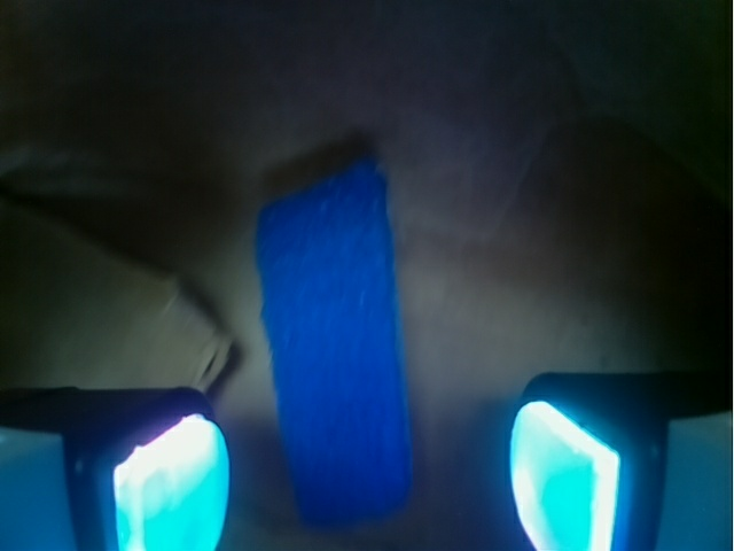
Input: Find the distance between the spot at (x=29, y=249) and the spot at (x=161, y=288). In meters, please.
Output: ~0.047 m
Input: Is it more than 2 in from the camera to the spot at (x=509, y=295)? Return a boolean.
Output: true
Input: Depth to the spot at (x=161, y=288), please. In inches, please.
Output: It's roughly 3.8 in from the lens.
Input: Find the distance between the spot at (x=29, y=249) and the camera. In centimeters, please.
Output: Close to 10.3 cm.
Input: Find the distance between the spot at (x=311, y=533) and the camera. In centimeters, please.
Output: It's roughly 8.7 cm from the lens.
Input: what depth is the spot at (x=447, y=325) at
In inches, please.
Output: Depth: 3.6 in.
